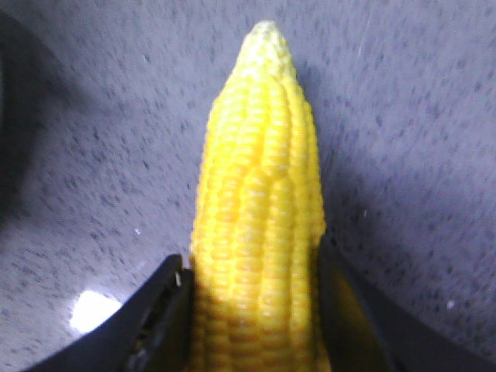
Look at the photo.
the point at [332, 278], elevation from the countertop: 3.2 inches
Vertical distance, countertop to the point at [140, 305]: 3.9 inches
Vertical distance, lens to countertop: 7.2 inches
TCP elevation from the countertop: 2.5 inches
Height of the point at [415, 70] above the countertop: 0.0 inches
